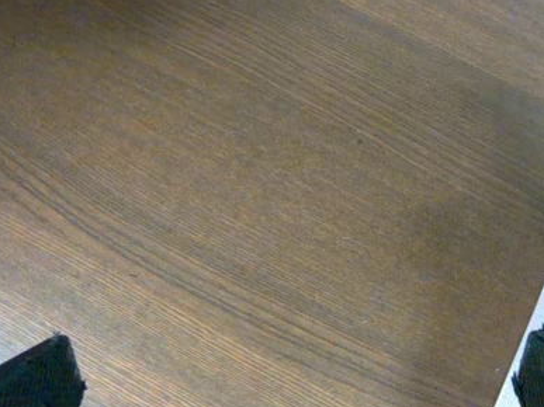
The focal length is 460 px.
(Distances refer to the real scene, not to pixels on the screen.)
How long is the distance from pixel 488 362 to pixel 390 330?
7.3 centimetres

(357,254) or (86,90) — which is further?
(86,90)

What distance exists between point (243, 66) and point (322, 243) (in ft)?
0.508

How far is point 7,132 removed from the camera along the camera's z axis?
35.5cm

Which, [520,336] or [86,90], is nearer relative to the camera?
[520,336]

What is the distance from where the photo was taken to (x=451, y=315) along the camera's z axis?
1.044 feet

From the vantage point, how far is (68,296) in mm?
326

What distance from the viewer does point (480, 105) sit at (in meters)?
0.356

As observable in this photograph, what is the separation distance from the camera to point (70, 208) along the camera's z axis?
0.340 m

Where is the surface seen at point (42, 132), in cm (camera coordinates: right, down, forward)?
(-17.2, -5.4, 35.5)

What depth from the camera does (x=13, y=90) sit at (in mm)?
363

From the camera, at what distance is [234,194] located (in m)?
0.342

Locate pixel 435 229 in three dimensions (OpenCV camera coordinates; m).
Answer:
(0.122, 0.019, 0.333)

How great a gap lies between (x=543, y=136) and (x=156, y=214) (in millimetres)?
307

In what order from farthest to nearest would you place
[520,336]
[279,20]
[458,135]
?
[279,20] > [458,135] > [520,336]

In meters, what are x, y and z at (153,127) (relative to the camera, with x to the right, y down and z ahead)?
(-0.089, -0.059, 0.355)

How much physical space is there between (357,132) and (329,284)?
11.9 cm

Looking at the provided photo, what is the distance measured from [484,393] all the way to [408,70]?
0.250 meters

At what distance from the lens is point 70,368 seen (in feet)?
0.318

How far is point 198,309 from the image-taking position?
322 mm

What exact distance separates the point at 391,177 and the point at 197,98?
16.2 cm

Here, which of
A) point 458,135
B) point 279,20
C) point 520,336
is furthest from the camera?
point 279,20

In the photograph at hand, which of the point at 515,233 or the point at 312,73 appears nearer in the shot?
the point at 515,233
